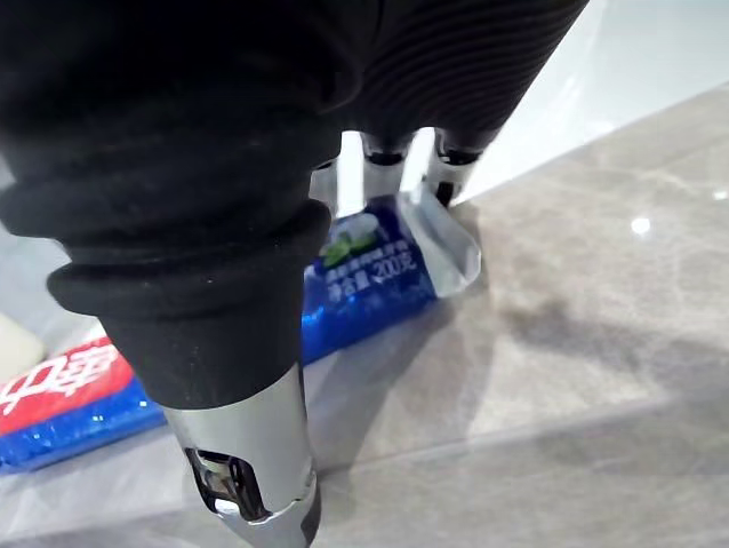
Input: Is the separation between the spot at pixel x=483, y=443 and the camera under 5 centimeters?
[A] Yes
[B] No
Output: B
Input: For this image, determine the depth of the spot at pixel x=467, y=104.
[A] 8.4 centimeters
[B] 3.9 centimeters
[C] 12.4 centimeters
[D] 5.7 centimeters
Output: A
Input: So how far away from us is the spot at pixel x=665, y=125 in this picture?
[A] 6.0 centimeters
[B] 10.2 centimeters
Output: B
